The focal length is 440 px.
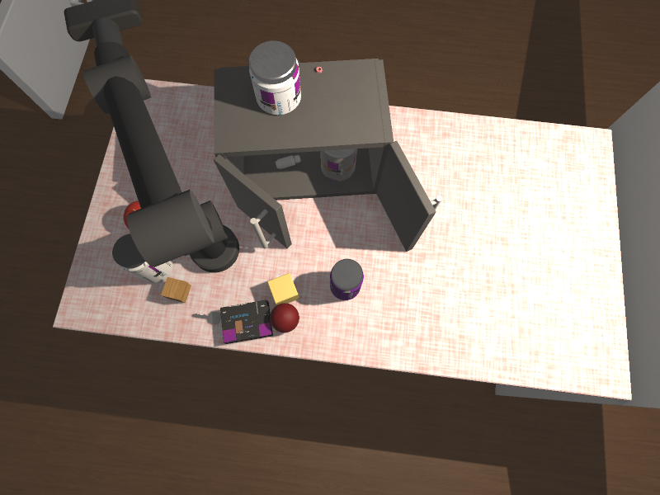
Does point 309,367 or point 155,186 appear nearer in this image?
point 155,186

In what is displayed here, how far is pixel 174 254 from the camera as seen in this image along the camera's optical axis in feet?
1.787

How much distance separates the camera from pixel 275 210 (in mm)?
709

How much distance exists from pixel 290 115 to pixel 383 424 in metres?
1.116

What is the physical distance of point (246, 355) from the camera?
1.534 m

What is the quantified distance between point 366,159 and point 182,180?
0.405 m

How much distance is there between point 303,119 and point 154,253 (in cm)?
36.4

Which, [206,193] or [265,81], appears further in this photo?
[206,193]

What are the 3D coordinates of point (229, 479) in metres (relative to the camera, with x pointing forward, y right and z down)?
(1.419, -0.325, 0.753)

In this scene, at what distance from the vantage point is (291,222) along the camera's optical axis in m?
0.931

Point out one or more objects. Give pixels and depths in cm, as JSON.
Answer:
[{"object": "block", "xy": [176, 289], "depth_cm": 84.9}, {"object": "jar", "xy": [136, 262], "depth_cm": 76.5}, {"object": "box", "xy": [246, 322], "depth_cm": 84.4}, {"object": "plug", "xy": [287, 162], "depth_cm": 93.4}]

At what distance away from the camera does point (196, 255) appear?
872mm

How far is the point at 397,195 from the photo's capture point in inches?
32.30

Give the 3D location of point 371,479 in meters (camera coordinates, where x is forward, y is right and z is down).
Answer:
(1.421, 0.135, 0.754)

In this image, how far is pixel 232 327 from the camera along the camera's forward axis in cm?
84.0

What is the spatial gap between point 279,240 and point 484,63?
1.489 meters

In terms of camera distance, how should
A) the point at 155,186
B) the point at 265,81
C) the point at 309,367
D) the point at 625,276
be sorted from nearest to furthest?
1. the point at 155,186
2. the point at 265,81
3. the point at 625,276
4. the point at 309,367

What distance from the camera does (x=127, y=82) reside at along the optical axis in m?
0.721
